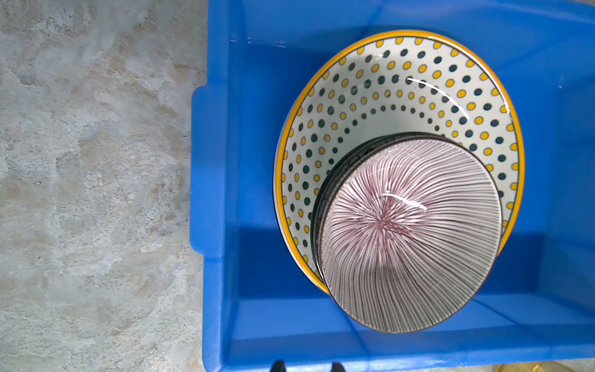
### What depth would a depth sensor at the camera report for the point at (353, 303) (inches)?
6.9

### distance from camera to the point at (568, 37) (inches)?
8.6

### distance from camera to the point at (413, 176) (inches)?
7.3

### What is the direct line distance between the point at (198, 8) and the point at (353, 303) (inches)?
10.0

